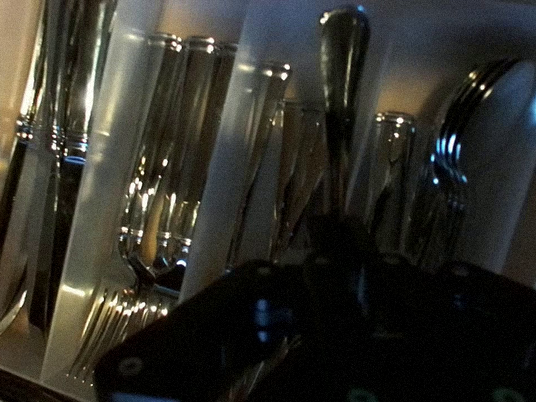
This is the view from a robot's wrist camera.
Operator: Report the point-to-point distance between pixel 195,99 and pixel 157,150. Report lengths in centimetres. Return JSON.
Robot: {"result_cm": 3.9}
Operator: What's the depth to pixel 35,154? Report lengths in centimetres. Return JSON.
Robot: {"result_cm": 26.0}
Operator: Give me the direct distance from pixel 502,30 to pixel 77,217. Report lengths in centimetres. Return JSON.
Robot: {"result_cm": 24.7}
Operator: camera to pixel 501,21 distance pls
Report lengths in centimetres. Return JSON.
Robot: {"result_cm": 21.1}
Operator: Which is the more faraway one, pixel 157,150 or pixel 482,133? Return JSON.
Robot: {"result": "pixel 157,150"}
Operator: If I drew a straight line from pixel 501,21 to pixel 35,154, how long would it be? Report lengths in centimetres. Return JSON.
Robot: {"result_cm": 27.9}
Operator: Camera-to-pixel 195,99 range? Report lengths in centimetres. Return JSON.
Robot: {"result_cm": 24.5}
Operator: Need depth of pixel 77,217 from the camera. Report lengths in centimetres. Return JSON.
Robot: {"result_cm": 23.1}
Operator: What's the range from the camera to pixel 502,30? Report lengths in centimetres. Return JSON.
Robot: {"result_cm": 21.0}
